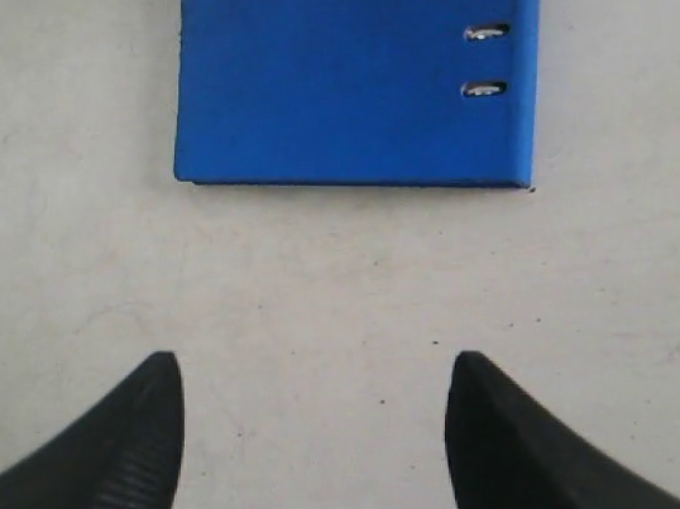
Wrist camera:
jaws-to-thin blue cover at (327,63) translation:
0.3 inches right, 1.9 inches up, 5.8 inches forward
